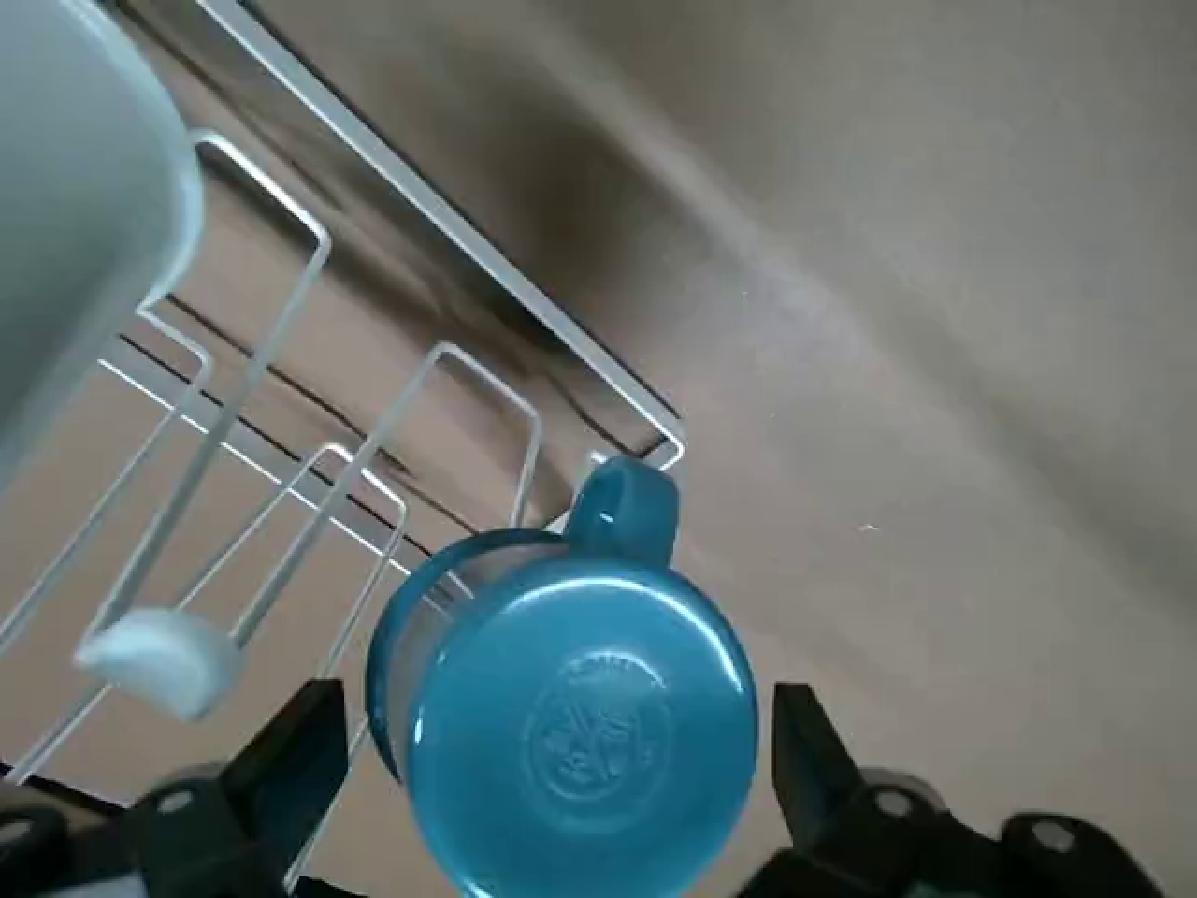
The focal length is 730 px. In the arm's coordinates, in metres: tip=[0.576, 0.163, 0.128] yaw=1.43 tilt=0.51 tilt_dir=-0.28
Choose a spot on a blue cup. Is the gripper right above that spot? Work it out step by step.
Blue cup: pixel (563, 696)
Going straight down, the gripper lands at: (609, 388)
Offset right in the image: about 0.003 m
Offset up in the image: about 0.027 m, after correcting for the viewing angle (in raw pixels, the point is below the landing spot)
Image right, in the arm's axes = (cos(yaw), sin(yaw)) = (cos(1.43), sin(1.43)) = (0.140, 0.990)
Image up, in the arm's axes = (-sin(yaw), cos(yaw)) = (-0.990, 0.140)
Move = offset right * image right + offset up * image up = 0.003 * (0.140, 0.990) + 0.027 * (-0.990, 0.140) = (-0.026, 0.007) m
New position = tip + move = (0.576, 0.163) + (-0.026, 0.007) = (0.550, 0.170) m
Length of the move = sqrt((-0.026)^2 + 0.007^2) = 0.027 m
Lined up (within 0.02 m)? 0.027 >= 0.02, so no
